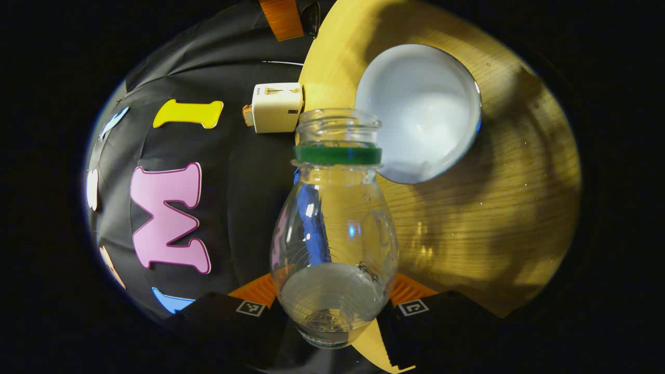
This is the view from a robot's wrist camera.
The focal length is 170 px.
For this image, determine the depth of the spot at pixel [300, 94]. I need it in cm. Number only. 43.3
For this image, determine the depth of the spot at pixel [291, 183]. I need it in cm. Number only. 56.6
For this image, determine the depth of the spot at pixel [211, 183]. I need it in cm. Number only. 41.3
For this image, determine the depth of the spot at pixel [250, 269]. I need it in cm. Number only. 39.9
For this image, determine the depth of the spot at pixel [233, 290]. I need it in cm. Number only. 34.1
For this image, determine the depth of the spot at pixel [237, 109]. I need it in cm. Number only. 51.8
